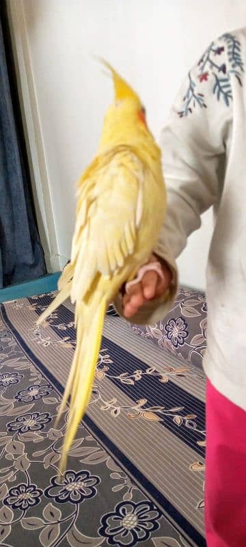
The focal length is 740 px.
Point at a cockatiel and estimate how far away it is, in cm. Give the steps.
Location: (109, 236)
Edges: (61, 472), (137, 96)
Size in the image = √((137 - 61)² + (472 - 96)²) = 384 px
Actual size ≈ 30.0 cm
Distance = focal length · actual size / size in the image = 740 · 30.0 / 384 = 57.8 cm
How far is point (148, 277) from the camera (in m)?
0.585
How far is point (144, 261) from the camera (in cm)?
58.7
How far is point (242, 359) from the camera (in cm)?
63.0
